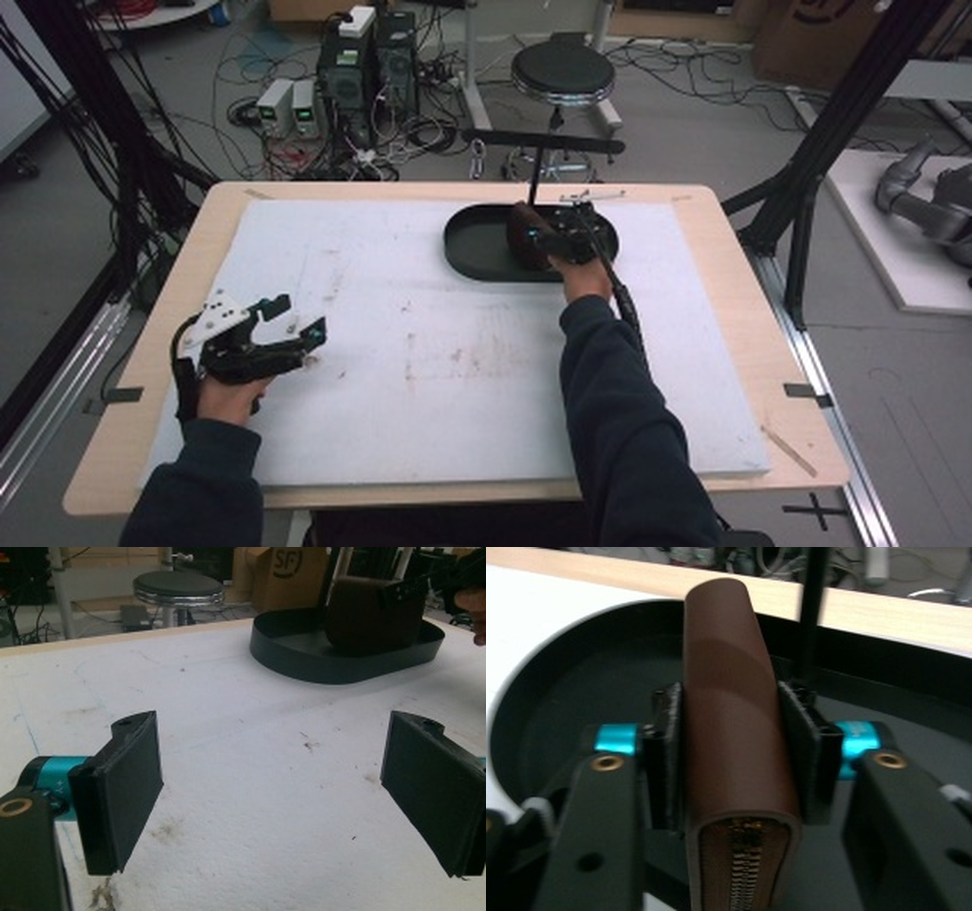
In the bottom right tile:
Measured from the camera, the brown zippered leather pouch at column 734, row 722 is 92mm away.
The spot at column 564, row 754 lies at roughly 185mm from the camera.
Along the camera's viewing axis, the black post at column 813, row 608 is 164mm out.
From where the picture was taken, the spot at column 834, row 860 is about 142mm away.
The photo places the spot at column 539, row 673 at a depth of 197mm.
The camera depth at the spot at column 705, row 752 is 88mm.
